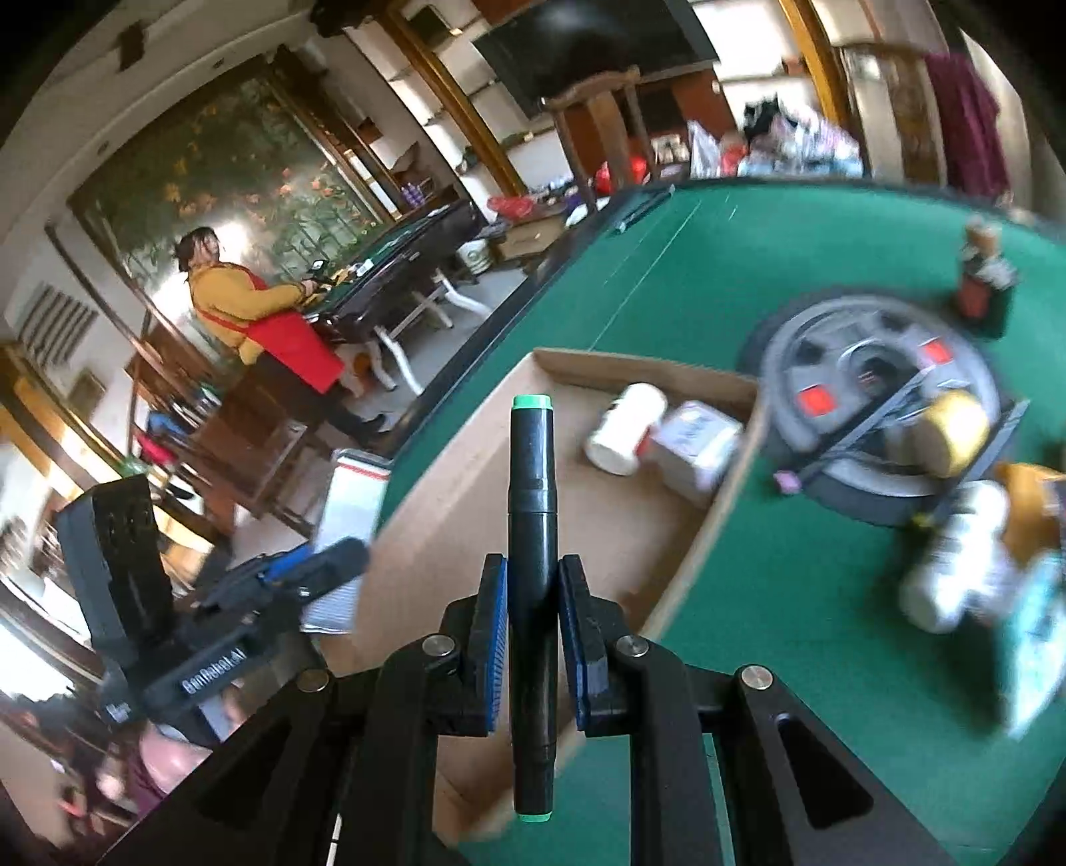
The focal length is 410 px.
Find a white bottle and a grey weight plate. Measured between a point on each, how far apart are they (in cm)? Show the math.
White bottle: pixel (627, 430), depth ≈ 25.7 cm
Grey weight plate: pixel (867, 394), depth ≈ 20.7 cm
Gap in the image plane ≈ 17.2 cm
Depth gap = 25.7 - 20.7 = 5.0 cm
Straight-line distance = √(gap in the image plane² + depth gap²) = √(17.2² + 5.0²) = 17.9 cm
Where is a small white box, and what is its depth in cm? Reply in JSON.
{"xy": [697, 443], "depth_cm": 20.5}
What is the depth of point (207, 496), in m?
2.54
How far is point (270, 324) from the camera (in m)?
1.50
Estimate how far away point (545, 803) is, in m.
0.09
